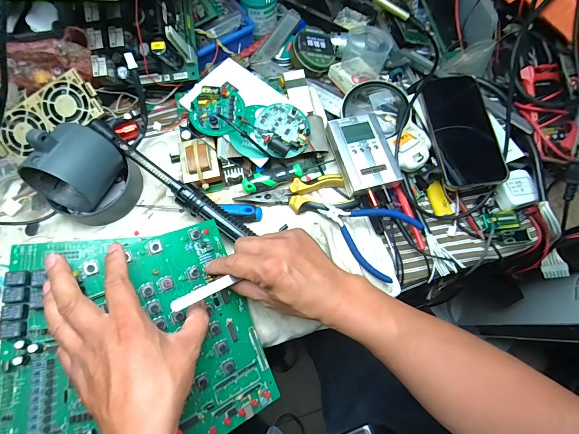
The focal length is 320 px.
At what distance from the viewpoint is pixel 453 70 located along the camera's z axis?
0.469m

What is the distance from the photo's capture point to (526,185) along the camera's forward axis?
41.8cm

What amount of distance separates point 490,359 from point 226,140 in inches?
14.42

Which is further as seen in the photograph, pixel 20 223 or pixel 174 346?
pixel 20 223

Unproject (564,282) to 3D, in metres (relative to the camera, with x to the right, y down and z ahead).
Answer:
(0.546, 0.130, 0.633)

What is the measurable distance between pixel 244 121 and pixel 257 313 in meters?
0.237

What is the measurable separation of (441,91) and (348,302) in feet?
1.277

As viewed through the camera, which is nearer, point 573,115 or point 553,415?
point 553,415

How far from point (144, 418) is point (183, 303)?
9.5 centimetres

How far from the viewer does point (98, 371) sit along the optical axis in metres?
0.253

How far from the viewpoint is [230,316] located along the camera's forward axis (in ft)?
1.175

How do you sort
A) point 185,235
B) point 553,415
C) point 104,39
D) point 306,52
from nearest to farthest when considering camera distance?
1. point 553,415
2. point 185,235
3. point 104,39
4. point 306,52

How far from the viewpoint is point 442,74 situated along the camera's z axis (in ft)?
1.533

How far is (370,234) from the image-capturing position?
0.415 metres

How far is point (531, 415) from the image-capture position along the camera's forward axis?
10.15 inches

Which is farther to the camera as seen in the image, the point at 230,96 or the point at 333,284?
the point at 230,96

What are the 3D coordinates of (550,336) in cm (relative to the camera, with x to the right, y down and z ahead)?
(55.9, 25.6, 68.4)

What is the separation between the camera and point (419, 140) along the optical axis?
41.9 centimetres

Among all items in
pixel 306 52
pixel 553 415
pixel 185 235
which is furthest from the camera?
pixel 306 52

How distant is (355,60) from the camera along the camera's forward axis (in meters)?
0.488

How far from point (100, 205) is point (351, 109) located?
361mm

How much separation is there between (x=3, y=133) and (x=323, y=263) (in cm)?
43.4

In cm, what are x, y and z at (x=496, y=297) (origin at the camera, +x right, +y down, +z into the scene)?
(47.6, 18.5, 73.4)
